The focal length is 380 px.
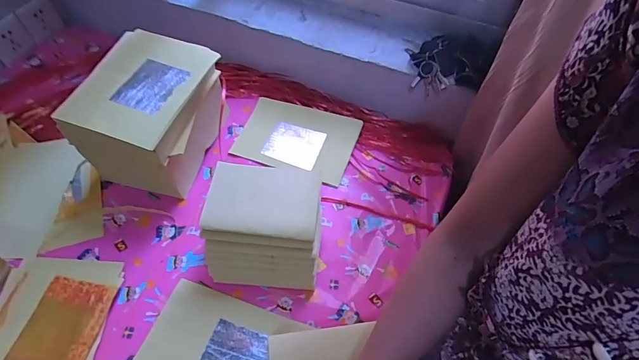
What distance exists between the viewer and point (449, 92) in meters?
0.682

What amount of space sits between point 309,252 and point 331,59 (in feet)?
1.337

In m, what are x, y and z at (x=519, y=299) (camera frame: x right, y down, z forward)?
(0.142, 0.085, 0.268)

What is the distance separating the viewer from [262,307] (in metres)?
0.585

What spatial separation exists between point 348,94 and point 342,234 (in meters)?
0.308

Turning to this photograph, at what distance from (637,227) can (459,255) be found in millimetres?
168

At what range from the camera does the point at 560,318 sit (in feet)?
0.789

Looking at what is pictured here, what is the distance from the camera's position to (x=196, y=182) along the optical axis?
714 millimetres

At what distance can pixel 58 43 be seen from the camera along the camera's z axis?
0.939 metres

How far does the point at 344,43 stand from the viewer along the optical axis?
74.6 centimetres

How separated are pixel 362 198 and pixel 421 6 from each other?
373 millimetres

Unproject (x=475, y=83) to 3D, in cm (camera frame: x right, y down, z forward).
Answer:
(27.3, -16.8, 66.1)

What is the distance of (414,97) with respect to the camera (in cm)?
71.9

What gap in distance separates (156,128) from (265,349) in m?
0.366

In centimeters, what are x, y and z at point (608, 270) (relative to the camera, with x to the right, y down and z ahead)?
(15.4, 4.8, 20.1)

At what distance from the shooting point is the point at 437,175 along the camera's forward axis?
72.6cm

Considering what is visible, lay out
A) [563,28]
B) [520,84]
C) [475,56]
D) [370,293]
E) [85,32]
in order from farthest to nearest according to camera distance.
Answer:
[85,32] > [475,56] > [370,293] > [520,84] > [563,28]

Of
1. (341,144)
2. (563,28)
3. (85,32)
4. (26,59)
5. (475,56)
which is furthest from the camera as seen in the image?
(85,32)

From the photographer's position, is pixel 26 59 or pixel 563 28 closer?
pixel 563 28

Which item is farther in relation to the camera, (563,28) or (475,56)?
(475,56)

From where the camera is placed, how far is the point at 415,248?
637 millimetres

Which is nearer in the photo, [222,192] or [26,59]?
[222,192]

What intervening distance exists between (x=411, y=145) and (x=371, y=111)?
115mm
